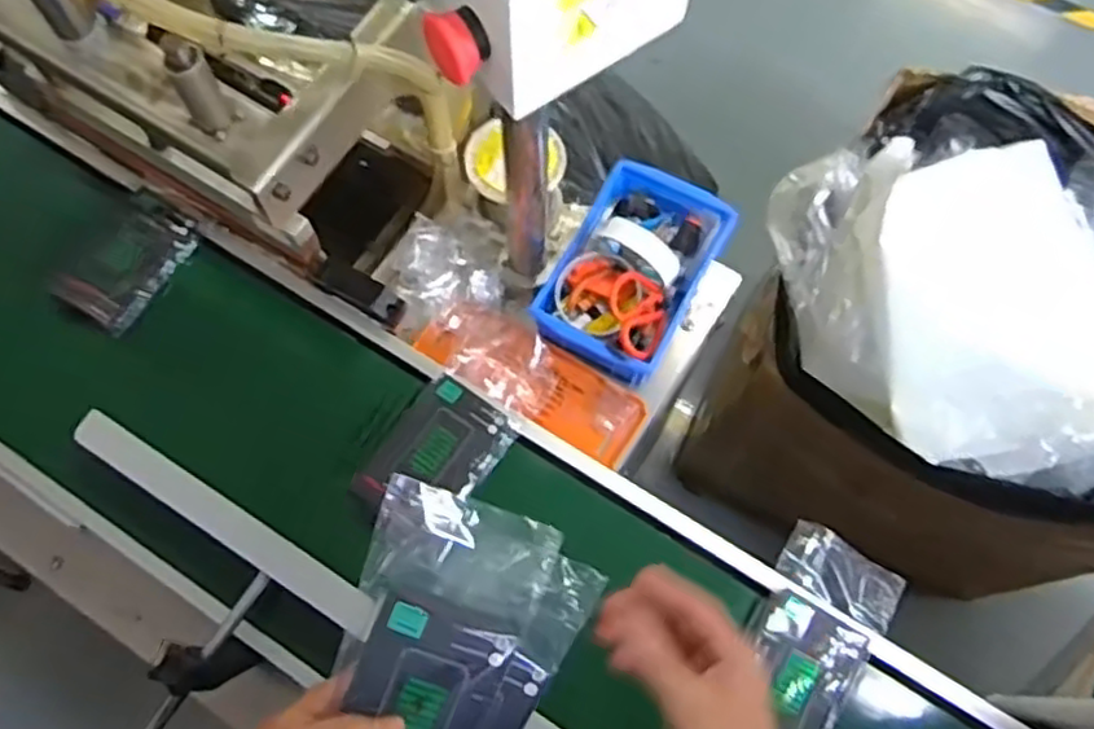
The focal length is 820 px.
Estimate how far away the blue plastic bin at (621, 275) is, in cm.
84.7
